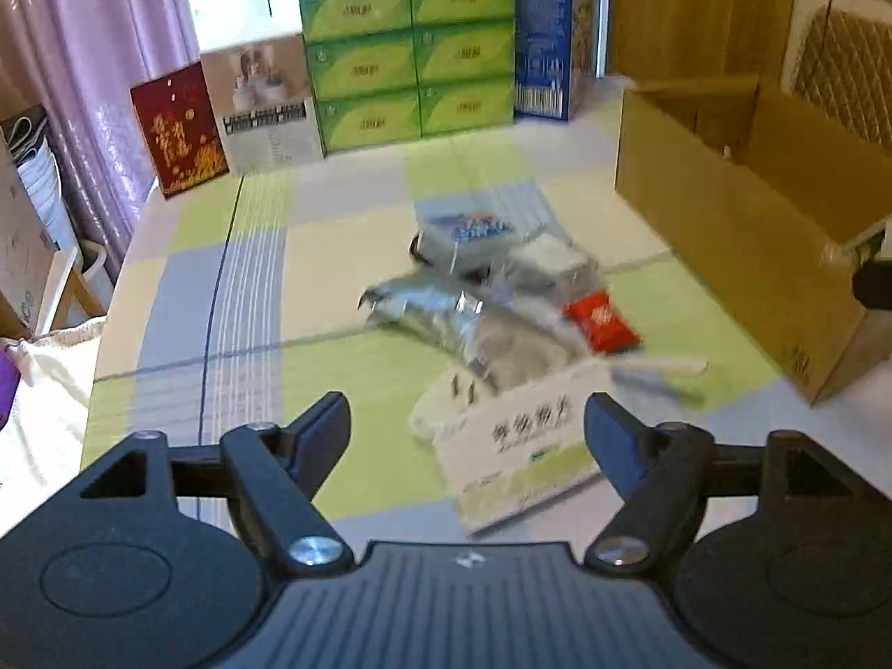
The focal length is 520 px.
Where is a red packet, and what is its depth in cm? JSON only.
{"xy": [600, 320], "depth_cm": 40.6}
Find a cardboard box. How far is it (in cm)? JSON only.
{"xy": [752, 202], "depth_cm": 36.2}
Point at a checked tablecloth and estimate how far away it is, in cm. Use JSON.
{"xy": [222, 278], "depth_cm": 49.3}
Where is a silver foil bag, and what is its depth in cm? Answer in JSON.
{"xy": [438, 313], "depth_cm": 38.8}
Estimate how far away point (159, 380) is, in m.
0.394
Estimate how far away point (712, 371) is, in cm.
38.3
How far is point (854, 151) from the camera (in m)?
0.432
